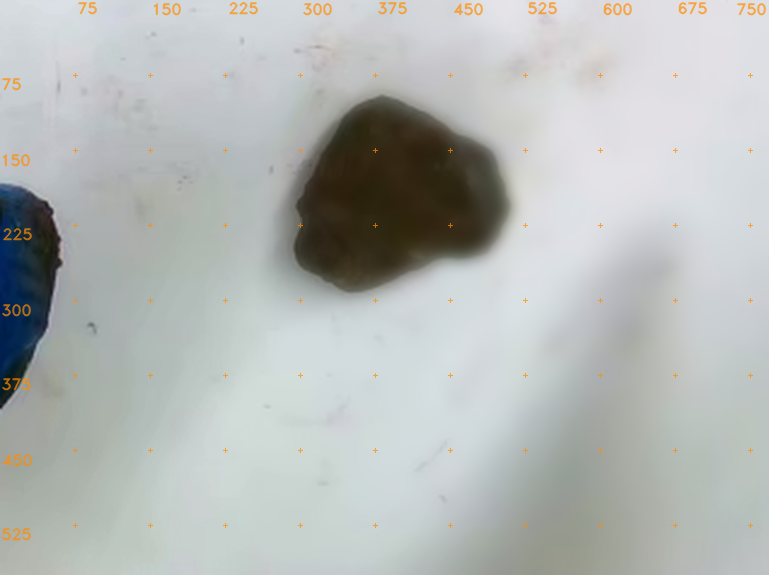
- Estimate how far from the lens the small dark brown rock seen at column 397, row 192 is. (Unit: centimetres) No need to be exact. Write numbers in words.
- twelve centimetres
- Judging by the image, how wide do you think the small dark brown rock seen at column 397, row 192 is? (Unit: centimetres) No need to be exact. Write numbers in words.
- three centimetres
